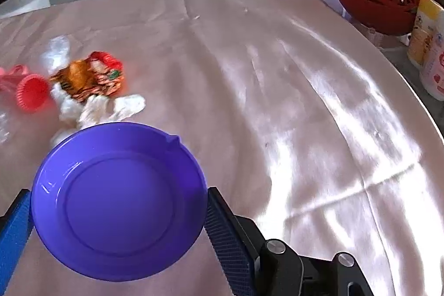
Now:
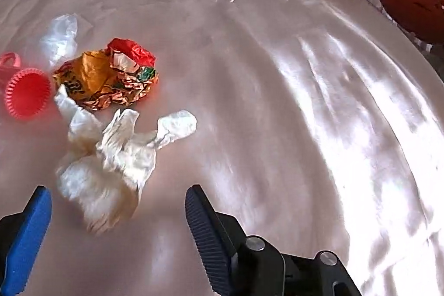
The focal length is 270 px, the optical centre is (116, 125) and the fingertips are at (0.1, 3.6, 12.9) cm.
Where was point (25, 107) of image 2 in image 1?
[32, 101]
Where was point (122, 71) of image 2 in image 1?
[96, 73]
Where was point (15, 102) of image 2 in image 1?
[24, 97]
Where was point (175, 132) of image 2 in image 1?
[128, 107]
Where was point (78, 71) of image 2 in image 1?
[68, 74]
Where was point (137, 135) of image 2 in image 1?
[105, 113]
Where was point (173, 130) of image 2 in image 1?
[127, 106]
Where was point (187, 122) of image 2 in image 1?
[136, 101]
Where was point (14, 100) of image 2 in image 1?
[23, 96]
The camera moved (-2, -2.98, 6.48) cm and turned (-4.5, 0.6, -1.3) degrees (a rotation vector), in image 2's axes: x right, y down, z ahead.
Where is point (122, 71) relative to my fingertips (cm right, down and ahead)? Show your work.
In image 1: (96, 73)
Lens distortion: small
Corrected for the turn = (96, 73) rotated by (4.5, -0.6, 1.3) degrees = (94, 50)
Shift in x = 94 − 122 = -28 px
Pixels from centre = 94 − 116 = -22 px
Depth = (focal length × move right − pixels from centre × move ahead) ÷ shift = (270 × (-2) − (-22) × 6.48) ÷ (-28) = (-540 − (-142.56)) ÷ (-28) = -397.44 ÷ (-28) = 14.2 cm
Right of the camera = (x − centre x) × depth ÷ focal length = (122 − 116) × 14.2 ÷ 270 = 0.3 cm
Down from the camera = (y − centre y) × depth ÷ focal length = (71 − 125) × 14.2 ÷ 270 = -2.8 cm
From the fingertips = (right, down, depth) − fingertips = (0.3, -2.8, 14.2) − (0.1, 3.6, 12.9) = (0.2, -6.4, 1.3) cm
Between the fingers? no
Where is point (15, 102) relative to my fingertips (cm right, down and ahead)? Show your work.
In image 1: (24, 97)
Lens distortion: small
Corrected for the turn = (24, 97) rotated by (4.5, -0.6, 1.3) degrees = (21, 73)
Shift in y = 73 − 102 = -29 px
Pixels from centre = 73 − 125 = -52 px
Depth = (focal length × move down − pixels from centre × move ahead) ÷ shift = (270 × (-2.98) − (-52) × 6.48) ÷ (-29) = (-804.6 − (-336.96)) ÷ (-29) = -467.64 ÷ (-29) = 16.1 cm
Right of the camera ≈ -6.3 cm
Down from the camera ≈ -1.4 cm
From the fingertips = (right, down, depth) − fingertips = (-6.3, -1.4, 16.1) − (0.1, 3.6, 12.9) = (-6.4, -5.0, 3.2) cm
Between the fingers? no
